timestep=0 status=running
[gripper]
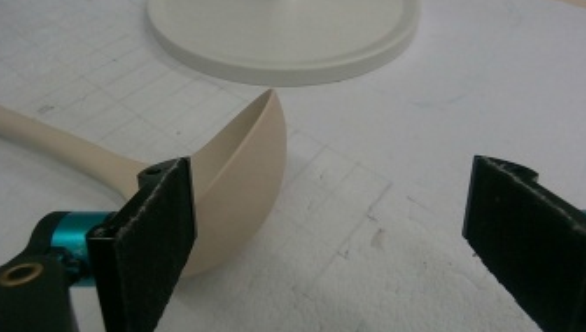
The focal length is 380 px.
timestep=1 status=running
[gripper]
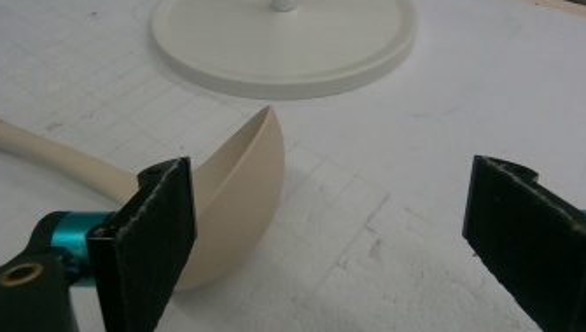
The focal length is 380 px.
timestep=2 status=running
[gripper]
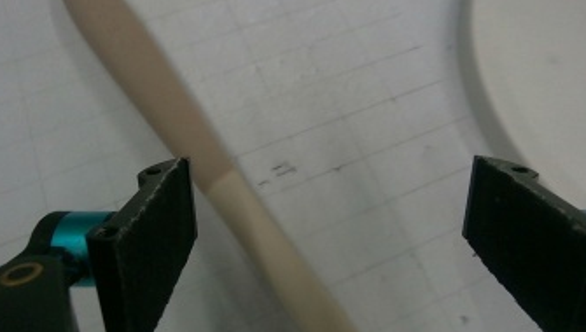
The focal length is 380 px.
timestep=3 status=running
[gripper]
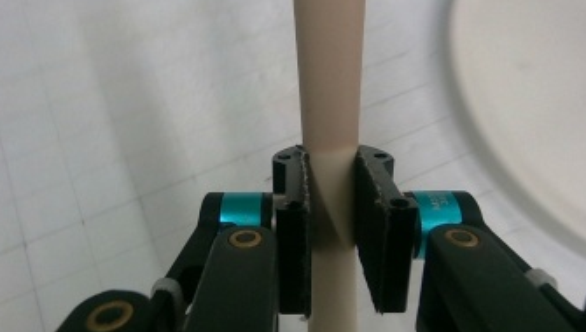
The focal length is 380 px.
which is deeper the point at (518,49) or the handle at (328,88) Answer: point at (518,49)
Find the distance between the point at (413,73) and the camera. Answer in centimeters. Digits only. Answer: 18.9
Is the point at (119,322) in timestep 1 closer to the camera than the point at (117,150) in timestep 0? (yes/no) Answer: Yes
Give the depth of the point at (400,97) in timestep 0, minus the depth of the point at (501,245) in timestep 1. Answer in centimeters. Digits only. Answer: 14.1
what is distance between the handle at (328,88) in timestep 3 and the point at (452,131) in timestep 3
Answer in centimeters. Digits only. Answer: 11.5
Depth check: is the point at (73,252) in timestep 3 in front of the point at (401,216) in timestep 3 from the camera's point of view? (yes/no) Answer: No
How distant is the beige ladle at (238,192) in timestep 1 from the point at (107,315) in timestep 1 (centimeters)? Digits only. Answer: 5.1
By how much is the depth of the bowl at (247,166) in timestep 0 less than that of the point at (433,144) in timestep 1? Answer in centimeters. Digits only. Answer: 10.1
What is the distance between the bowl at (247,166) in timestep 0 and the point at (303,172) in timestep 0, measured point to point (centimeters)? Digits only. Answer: 8.0
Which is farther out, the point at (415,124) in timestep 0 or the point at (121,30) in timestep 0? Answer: point at (121,30) in timestep 0
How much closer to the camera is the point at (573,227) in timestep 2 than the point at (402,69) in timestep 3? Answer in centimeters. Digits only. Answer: 12.2
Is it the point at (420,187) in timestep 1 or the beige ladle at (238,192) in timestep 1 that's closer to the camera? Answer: beige ladle at (238,192) in timestep 1
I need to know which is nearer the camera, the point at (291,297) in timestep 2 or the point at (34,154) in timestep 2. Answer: point at (291,297) in timestep 2
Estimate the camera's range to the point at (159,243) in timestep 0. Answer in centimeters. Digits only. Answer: 7.8
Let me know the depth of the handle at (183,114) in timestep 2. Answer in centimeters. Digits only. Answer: 15.1
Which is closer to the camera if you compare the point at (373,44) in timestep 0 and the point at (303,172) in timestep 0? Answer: point at (303,172) in timestep 0
